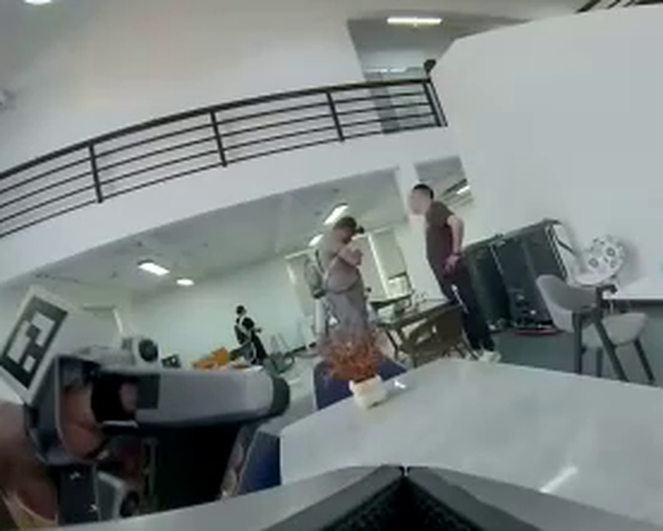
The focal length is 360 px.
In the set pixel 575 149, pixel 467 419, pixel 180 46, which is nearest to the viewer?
pixel 467 419

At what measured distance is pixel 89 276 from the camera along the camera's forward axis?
5485 millimetres

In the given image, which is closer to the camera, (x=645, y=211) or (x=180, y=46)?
(x=645, y=211)

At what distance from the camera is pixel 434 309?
8.955 ft

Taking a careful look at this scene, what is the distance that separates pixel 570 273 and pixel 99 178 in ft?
17.425

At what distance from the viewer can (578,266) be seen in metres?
3.090

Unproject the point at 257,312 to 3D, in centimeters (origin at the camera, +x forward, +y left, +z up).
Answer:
(809.8, 166.0, -101.8)

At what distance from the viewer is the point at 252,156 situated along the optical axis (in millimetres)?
4332

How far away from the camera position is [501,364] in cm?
94.3

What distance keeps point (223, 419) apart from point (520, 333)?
12.854 feet

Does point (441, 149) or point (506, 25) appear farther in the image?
point (506, 25)

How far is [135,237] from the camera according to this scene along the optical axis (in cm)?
418.5

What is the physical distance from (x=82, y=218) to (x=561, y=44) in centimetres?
532.3

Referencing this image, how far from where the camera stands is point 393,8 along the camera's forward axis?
4946 mm

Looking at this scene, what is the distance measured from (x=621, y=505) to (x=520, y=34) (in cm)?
428.3

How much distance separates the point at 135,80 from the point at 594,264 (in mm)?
5608

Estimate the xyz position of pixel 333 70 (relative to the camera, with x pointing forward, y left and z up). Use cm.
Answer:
(472.7, 3.7, 266.2)

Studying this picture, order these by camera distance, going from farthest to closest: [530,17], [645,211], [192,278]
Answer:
[192,278] > [530,17] > [645,211]

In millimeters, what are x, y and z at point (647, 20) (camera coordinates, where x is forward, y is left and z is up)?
(1888, -2338, 2022)

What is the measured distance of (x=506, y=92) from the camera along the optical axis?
11.806ft

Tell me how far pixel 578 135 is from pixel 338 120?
113.90 inches

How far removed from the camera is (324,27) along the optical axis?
186.78 inches

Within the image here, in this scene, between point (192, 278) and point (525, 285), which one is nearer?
point (525, 285)
